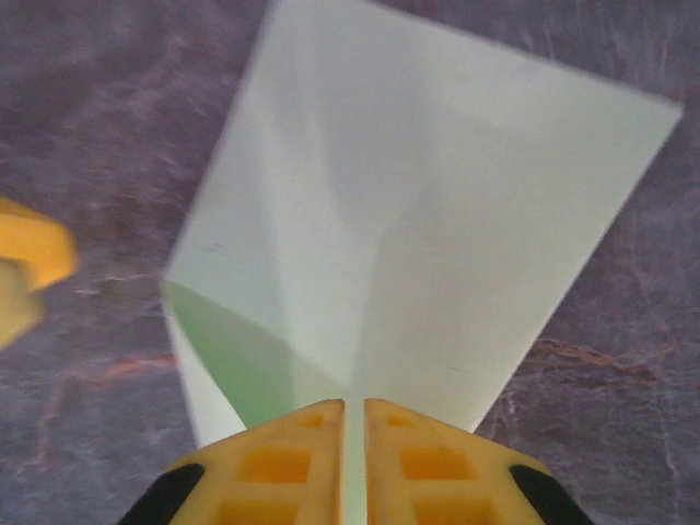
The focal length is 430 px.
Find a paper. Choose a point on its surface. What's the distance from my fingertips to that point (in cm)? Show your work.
Where the fingertips would meet: at (356, 419), depth ≈ 9.3 cm
Paper: at (417, 181), depth ≈ 10.3 cm
Ahead = object depth − fingertip depth = 10.3 − 9.3 = 1.0 cm
Right of the fingertips ≈ 1.5 cm
Down from the fingertips ≈ -5.4 cm
Distance = √(ahead² + right² + down²) = √(1.0² + 1.5² + (-5.4)²) = 5.7 cm
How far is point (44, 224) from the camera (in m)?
0.12
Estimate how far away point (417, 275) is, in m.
0.10
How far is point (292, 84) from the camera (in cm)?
11.5
